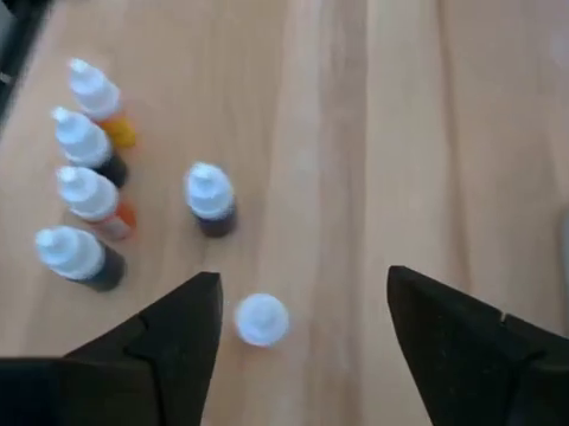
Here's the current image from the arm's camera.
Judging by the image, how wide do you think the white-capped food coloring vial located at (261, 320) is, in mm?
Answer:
Close to 18 millimeters.
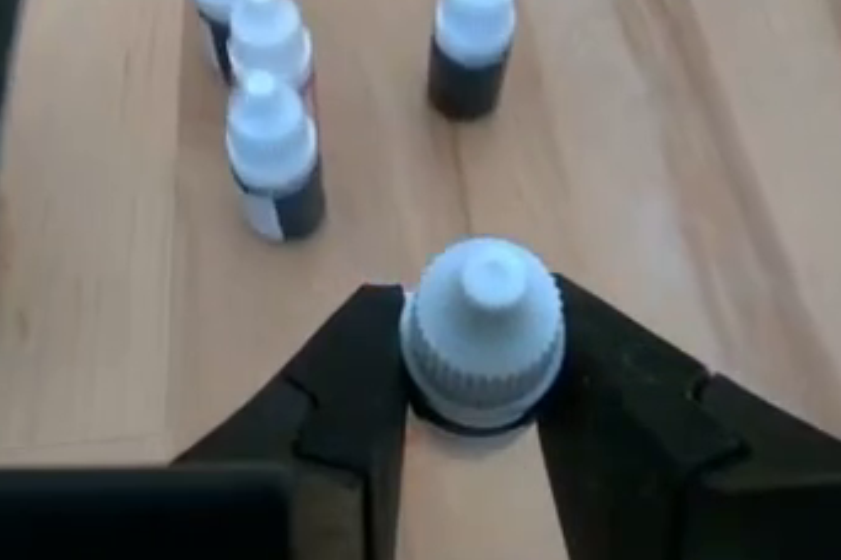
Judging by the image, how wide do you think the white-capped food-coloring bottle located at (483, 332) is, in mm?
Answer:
Close to 18 millimeters.
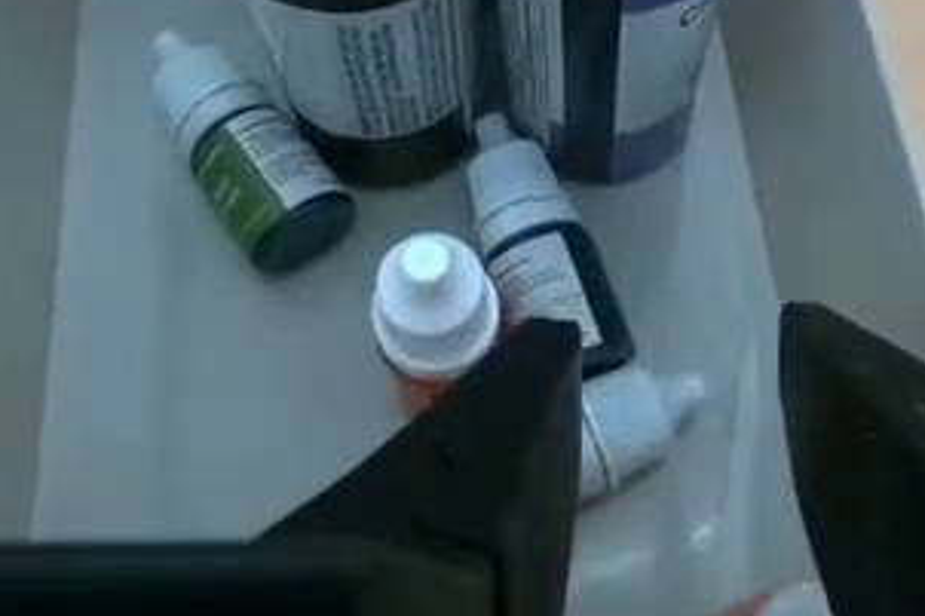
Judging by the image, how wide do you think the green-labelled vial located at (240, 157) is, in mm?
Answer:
Close to 18 millimeters.
